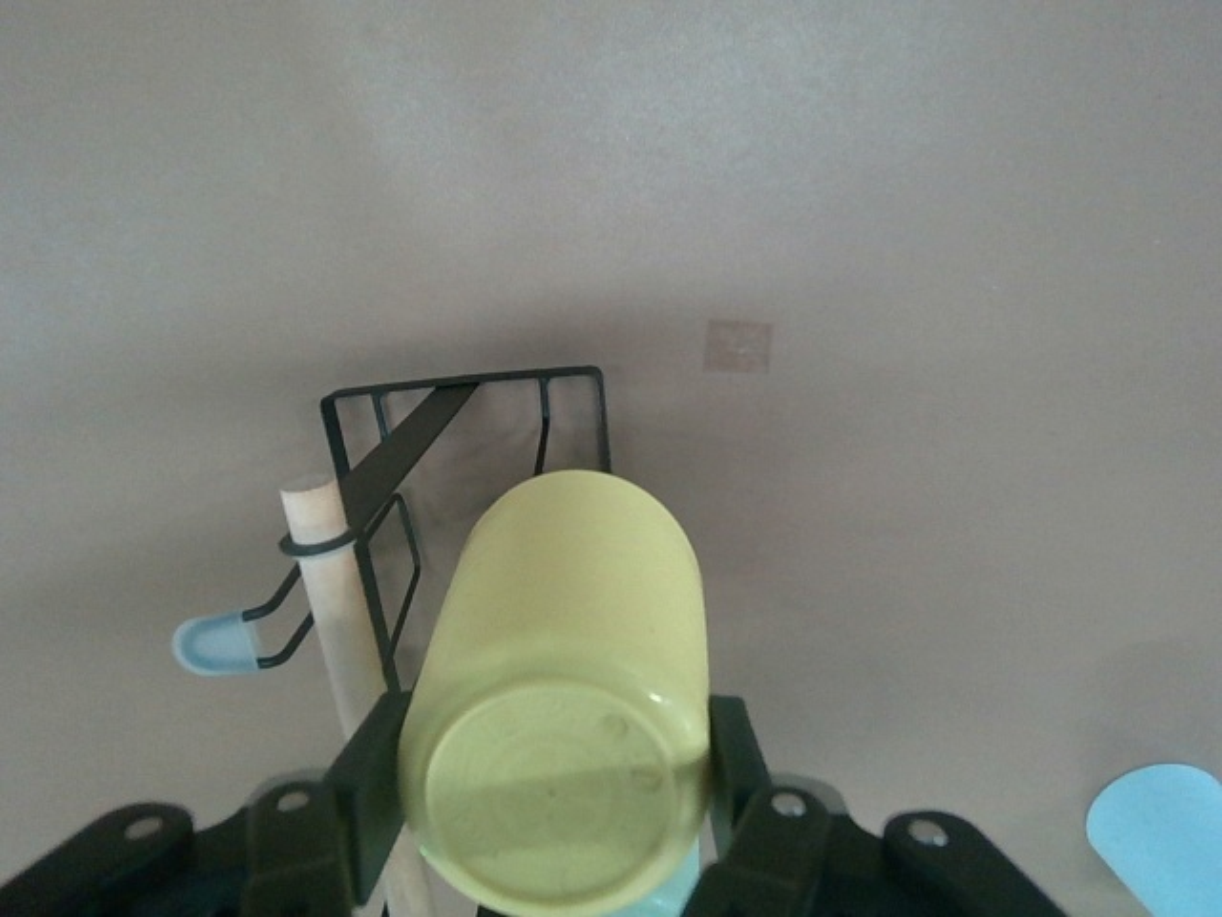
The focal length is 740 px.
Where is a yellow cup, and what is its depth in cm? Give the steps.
Location: (554, 746)
Endpoints: (415, 694), (707, 694)
Size in the image = 707 - 415 = 292 px
Physical size: about 5.3 cm
Depth = focal length * physical size / size in the image = 740 * 5.3 / 292 = 13.4 cm
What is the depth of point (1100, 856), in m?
0.427
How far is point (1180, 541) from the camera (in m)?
0.362
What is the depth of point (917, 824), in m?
0.105
